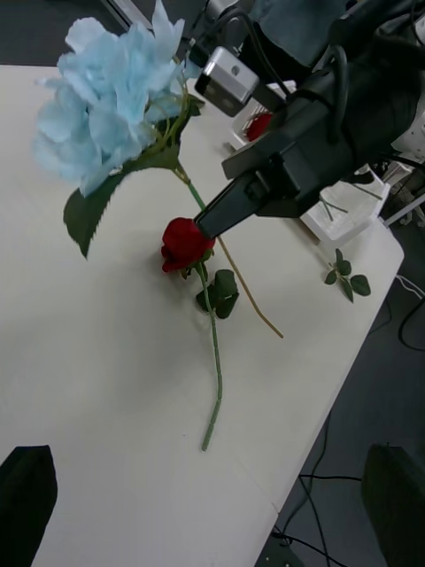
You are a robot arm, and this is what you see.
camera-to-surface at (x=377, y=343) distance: 217.0 cm
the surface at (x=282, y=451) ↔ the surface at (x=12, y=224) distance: 44.1 cm
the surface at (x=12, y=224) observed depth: 40.9 cm
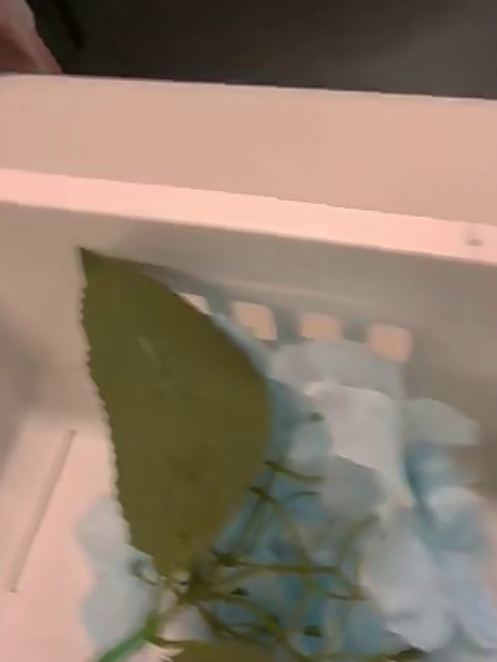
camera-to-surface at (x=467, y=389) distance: 23.5 cm
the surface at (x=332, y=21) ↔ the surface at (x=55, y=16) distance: 69.8 cm
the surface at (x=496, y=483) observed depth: 25.7 cm
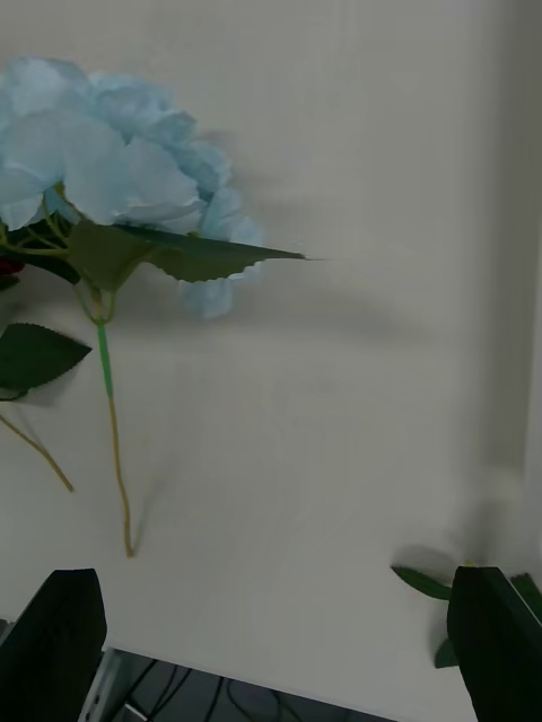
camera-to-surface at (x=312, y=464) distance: 27.8 cm
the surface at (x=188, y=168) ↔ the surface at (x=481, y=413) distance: 19.9 cm
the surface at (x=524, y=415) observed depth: 23.8 cm
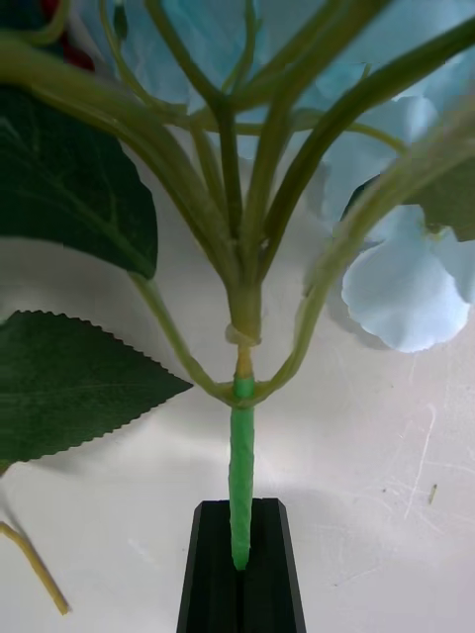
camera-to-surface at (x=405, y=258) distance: 10.2 cm
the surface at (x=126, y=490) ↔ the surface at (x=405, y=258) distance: 11.7 cm
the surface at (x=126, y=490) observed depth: 13.5 cm
